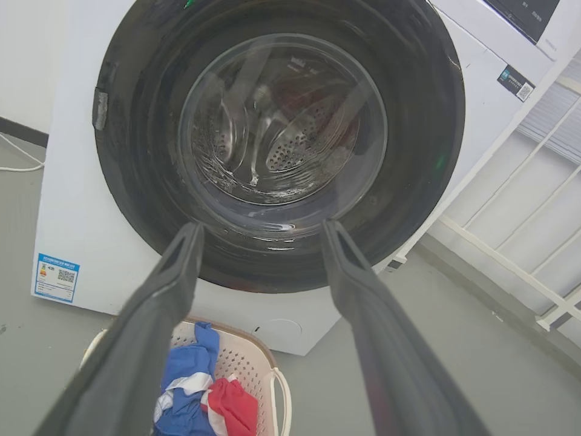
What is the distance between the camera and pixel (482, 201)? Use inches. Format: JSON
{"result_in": 68.9}
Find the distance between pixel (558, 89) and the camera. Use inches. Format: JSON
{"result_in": 58.5}
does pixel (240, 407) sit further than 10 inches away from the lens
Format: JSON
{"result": true}
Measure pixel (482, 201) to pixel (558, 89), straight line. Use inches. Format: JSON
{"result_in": 26.1}
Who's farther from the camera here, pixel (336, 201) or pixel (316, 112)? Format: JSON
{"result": "pixel (336, 201)"}
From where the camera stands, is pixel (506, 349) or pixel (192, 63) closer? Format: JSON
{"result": "pixel (192, 63)"}
